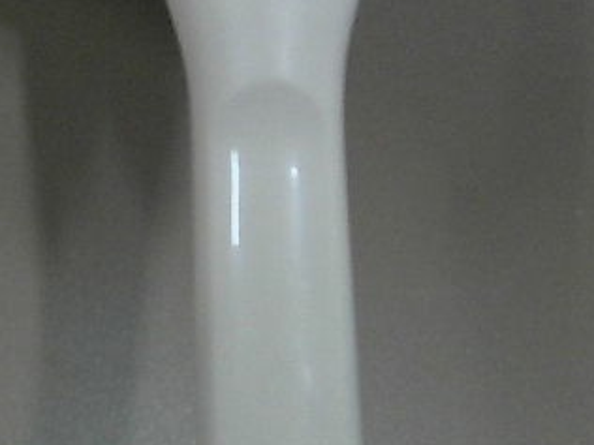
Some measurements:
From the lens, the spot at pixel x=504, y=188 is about 23.5 cm away.
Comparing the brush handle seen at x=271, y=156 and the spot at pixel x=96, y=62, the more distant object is the spot at pixel x=96, y=62.
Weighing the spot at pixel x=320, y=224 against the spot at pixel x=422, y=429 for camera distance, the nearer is the spot at pixel x=320, y=224.
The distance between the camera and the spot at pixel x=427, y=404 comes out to 24.6 cm.
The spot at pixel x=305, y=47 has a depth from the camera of 11.0 cm.
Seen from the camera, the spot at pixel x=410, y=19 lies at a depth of 21.5 cm.
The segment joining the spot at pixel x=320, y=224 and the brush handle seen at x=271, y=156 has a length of 1.1 cm.
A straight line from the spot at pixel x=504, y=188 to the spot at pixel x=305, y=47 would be 13.7 cm long.
